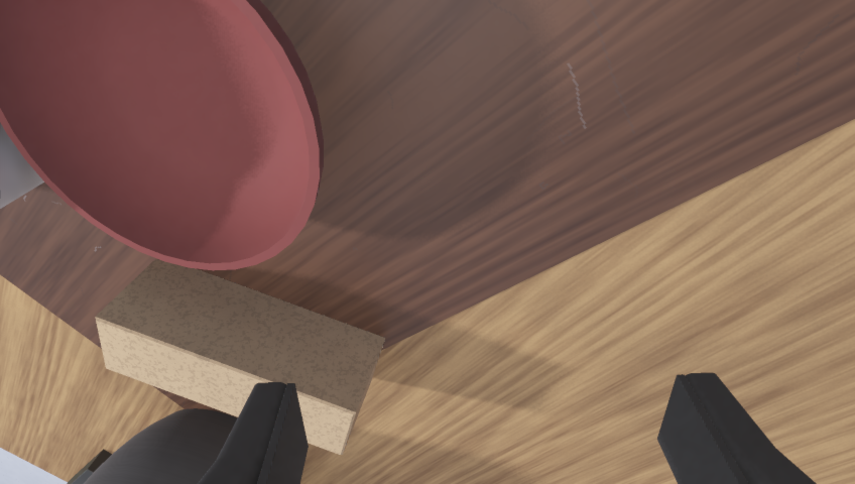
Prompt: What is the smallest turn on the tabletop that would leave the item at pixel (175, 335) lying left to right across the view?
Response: 15 degrees

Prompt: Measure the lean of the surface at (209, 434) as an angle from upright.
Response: 21 degrees

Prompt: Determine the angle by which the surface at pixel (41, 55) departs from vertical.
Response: 38 degrees

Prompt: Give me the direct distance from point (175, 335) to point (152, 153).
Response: 7 cm

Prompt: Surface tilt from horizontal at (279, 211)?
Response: 55 degrees

